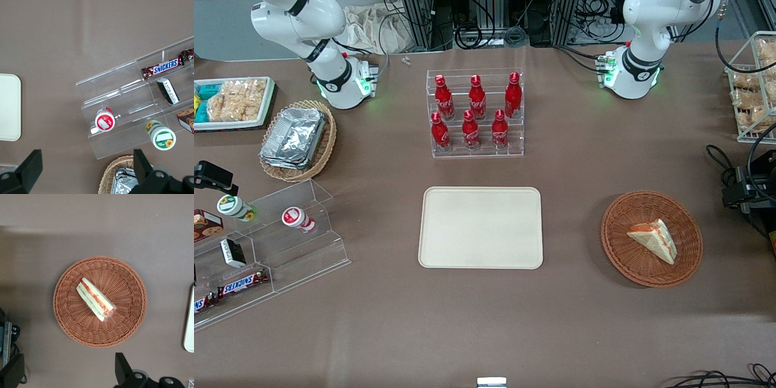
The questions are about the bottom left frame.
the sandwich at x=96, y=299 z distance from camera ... 17.5 inches.
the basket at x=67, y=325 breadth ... 11.5 inches.
